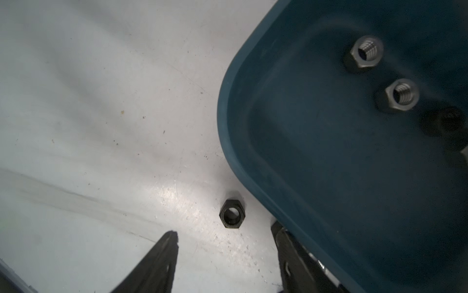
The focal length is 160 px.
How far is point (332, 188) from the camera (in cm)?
14.6
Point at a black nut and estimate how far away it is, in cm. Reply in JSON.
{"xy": [233, 213], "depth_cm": 15.1}
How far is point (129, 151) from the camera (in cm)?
16.0
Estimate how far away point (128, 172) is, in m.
0.160
